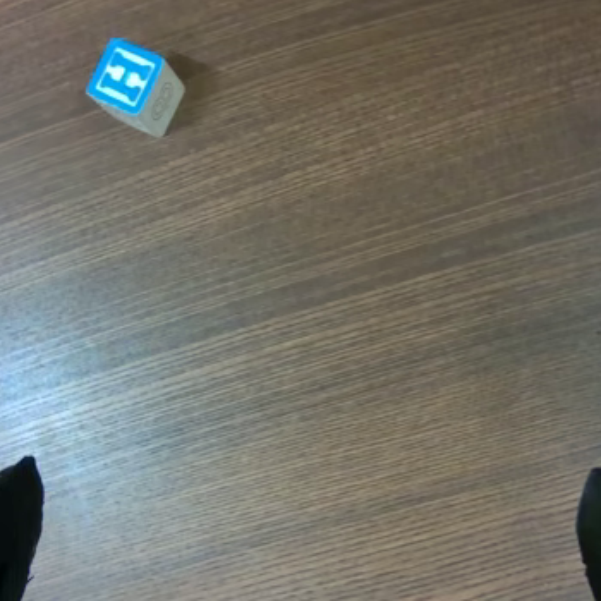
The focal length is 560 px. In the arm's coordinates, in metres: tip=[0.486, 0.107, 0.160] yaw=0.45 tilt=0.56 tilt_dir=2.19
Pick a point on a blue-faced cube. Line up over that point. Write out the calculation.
Blue-faced cube: pixel (134, 86)
Where the gripper would land: (349, 407)
Offset right in the image ≈ -0.099 m
Offset up in the image ≈ 0.148 m
Image right, in the arm's axes = (cos(yaw), sin(yaw)) = (cos(0.45), sin(0.45)) = (0.900, 0.435)
Image up, in the arm's axes = (-sin(yaw), cos(yaw)) = (-0.435, 0.900)
Move = offset right × image right + offset up × image up = -0.099 × (0.900, 0.435) + 0.148 × (-0.435, 0.900) = (-0.153, 0.090) m
New position = tip + move = (0.486, 0.107) + (-0.153, 0.090) = (0.333, 0.197) m
Length of the move = √((-0.153)² + 0.090²) = 0.178 m
Already lined up (within 0.02 m)? 0.178 ≥ 0.02, so no
